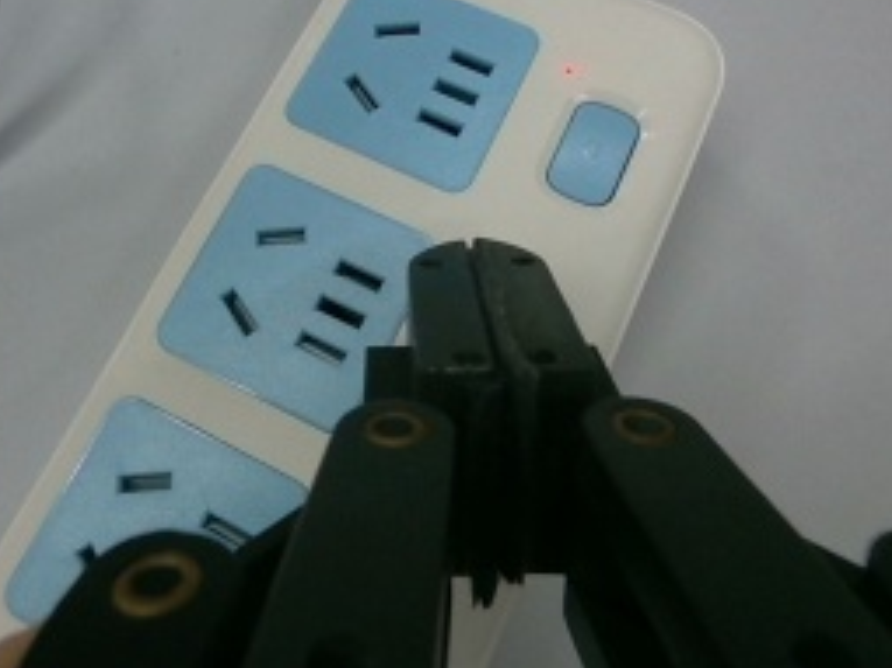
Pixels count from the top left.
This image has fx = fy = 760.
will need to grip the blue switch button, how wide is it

0.4 inches

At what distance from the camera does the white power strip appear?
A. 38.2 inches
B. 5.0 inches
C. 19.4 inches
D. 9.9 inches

B

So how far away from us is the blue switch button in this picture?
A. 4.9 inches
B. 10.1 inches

A

